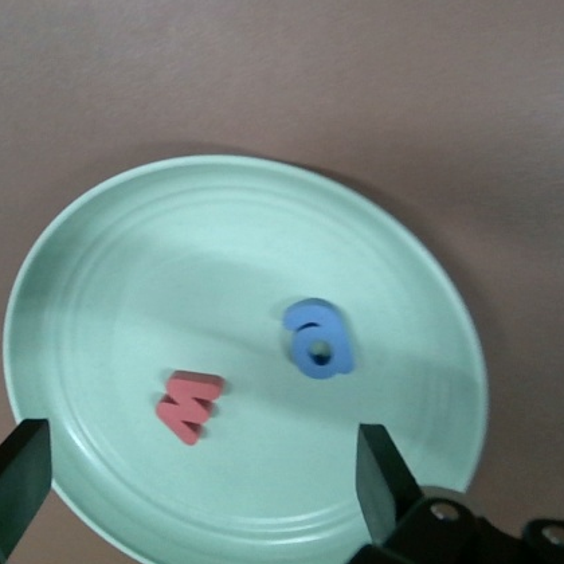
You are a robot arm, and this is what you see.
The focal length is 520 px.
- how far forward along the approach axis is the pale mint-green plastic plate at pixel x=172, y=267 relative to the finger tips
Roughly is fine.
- 7 centimetres
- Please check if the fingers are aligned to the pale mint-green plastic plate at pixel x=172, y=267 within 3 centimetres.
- no
